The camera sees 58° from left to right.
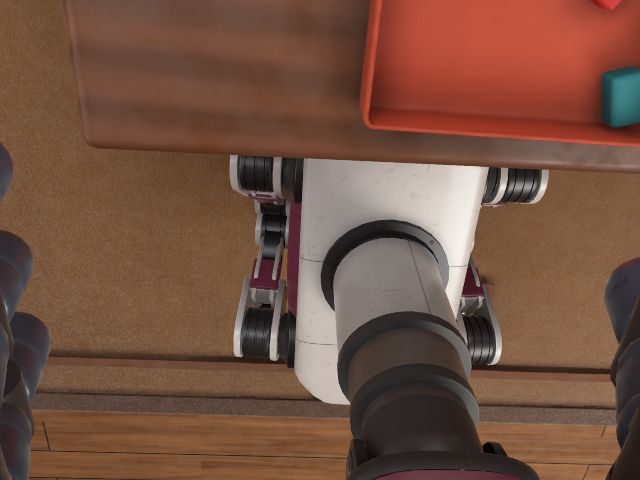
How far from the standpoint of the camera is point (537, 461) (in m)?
1.94

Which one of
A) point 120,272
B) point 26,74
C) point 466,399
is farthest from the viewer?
point 120,272

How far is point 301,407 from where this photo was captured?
1748mm

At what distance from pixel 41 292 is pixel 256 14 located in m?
1.29

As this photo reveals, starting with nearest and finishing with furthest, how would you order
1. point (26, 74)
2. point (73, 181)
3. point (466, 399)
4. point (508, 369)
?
1. point (466, 399)
2. point (26, 74)
3. point (73, 181)
4. point (508, 369)

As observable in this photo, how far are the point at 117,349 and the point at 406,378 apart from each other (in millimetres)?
1241

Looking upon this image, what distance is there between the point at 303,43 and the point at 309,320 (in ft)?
1.73

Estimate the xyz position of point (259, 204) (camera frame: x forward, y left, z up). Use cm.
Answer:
(109.3, 11.4, 6.7)

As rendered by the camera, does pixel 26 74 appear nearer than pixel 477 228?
Yes

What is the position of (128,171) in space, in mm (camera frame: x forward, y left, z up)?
(1377, 454, 163)

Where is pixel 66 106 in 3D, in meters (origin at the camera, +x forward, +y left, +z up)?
(1.298, 0.567, 0.298)

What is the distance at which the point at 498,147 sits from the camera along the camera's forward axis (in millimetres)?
561

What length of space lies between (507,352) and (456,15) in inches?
53.32

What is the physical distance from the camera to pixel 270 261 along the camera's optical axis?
1.10m

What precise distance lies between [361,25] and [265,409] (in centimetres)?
144.2

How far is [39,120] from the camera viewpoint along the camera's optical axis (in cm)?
131.2

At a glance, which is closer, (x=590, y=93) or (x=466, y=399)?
(x=590, y=93)

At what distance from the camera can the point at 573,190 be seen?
1423mm

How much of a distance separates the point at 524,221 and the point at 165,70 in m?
1.15

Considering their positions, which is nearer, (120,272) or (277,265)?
(277,265)

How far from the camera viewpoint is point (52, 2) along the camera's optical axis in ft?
3.91

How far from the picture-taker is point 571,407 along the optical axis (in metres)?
1.77

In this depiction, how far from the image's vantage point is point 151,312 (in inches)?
62.27
